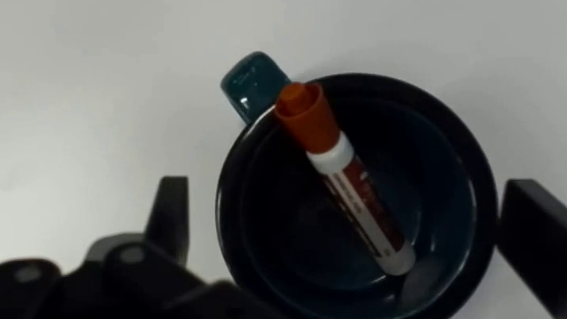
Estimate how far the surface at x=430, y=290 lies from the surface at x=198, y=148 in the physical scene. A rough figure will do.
6 inches
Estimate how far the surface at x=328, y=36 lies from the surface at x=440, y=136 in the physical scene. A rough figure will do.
5 inches
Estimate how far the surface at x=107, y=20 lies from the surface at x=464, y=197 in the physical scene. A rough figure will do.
9 inches
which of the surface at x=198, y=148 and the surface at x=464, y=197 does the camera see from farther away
the surface at x=198, y=148
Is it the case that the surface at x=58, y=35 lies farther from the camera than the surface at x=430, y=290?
yes
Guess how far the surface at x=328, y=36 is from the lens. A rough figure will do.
13 inches
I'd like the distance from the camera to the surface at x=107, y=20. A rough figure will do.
13 inches
